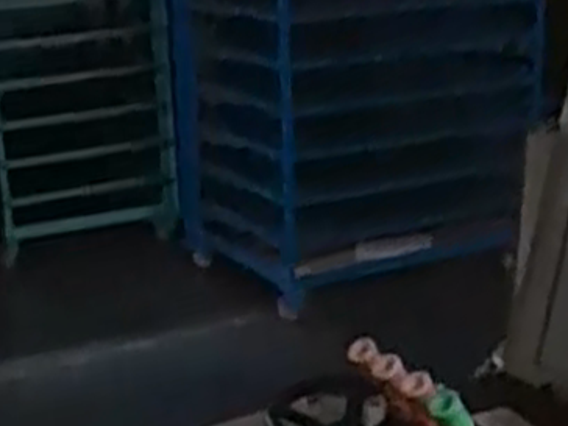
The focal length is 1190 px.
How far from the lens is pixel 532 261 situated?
881 millimetres

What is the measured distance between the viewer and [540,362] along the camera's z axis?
2.851 feet

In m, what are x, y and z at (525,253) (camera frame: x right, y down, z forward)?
(0.181, 0.031, 0.895)

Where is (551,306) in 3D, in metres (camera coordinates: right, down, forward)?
(0.195, 0.069, 0.867)

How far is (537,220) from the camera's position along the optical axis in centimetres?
87.2

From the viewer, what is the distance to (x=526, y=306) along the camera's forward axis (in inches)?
34.81

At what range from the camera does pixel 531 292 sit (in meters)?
0.883

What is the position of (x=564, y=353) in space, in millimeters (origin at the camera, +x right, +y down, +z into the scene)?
(204, 102, 863)

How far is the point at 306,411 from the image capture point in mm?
1255

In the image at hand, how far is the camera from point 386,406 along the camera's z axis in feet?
2.669

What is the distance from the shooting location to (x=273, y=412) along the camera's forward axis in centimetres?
116.7

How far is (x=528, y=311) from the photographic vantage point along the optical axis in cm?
88.2
